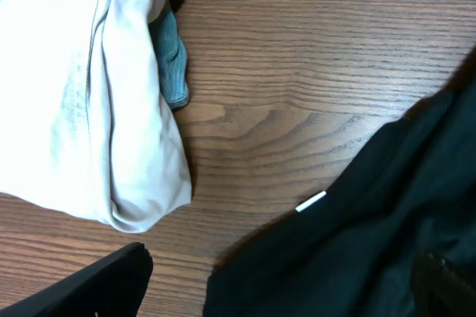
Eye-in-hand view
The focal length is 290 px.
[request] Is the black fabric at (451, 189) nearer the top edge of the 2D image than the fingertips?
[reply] yes
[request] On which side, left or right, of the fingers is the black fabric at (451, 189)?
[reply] right
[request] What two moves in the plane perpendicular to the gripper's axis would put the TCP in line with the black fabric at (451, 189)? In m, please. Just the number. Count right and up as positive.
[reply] (0.116, -0.035)
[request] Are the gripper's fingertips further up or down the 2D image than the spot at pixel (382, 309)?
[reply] up
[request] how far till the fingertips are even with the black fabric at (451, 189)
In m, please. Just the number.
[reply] 0.096
